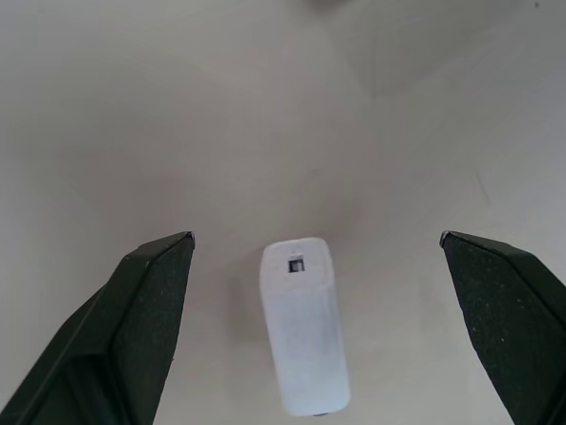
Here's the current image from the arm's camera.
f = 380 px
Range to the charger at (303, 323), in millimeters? 111mm
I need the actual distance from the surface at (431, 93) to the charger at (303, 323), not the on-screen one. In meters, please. 0.083m
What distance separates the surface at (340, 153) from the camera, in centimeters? 12.5cm
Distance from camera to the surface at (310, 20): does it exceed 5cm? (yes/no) yes
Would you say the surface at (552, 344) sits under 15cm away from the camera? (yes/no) yes
